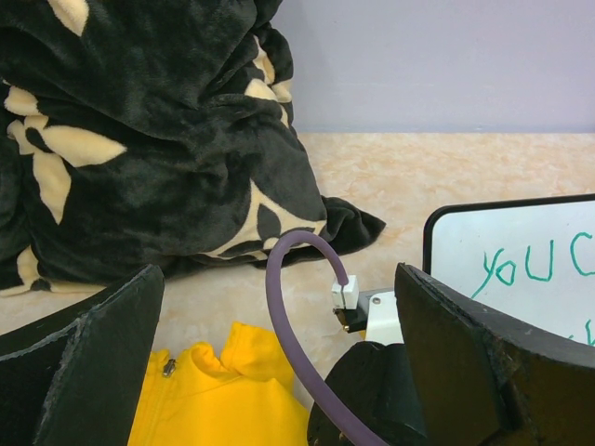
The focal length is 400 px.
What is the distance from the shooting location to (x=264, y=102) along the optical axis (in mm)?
423

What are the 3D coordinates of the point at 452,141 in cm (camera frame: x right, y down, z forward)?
(28.1, -14.8, 74.3)

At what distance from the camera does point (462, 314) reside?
0.103 meters

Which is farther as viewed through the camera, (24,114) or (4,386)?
(24,114)

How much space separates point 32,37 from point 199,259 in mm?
265

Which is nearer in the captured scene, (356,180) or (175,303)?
(175,303)

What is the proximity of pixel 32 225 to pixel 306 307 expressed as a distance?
316mm

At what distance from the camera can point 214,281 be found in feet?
1.589

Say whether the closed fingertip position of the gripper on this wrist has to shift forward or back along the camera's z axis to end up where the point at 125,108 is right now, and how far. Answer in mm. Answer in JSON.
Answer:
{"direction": "forward", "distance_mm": 181}

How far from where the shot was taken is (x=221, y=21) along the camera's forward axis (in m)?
0.370

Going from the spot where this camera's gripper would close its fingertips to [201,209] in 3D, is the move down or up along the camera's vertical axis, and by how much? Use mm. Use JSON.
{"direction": "up", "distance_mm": 33}

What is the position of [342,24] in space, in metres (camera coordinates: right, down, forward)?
(0.068, -0.302, 0.612)

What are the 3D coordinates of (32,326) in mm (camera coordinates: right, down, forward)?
(-61, 24, 88)

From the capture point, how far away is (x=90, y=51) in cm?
31.3

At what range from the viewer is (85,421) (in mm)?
89

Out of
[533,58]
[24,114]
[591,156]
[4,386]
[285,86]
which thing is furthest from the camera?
[591,156]

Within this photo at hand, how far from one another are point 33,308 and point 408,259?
1.499 ft

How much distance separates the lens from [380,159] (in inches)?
27.10

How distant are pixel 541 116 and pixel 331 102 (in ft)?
1.339

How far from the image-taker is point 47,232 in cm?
40.4

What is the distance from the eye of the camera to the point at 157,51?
13.12 inches

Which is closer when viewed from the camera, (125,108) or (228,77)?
(125,108)

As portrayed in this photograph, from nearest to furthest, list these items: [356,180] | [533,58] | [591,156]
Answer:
[356,180]
[533,58]
[591,156]

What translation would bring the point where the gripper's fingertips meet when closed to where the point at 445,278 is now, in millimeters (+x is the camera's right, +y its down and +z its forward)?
(127, 26, 182)

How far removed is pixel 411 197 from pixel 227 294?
32.3cm

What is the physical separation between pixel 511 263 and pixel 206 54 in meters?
0.320

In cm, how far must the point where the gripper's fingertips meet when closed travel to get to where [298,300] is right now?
33.7
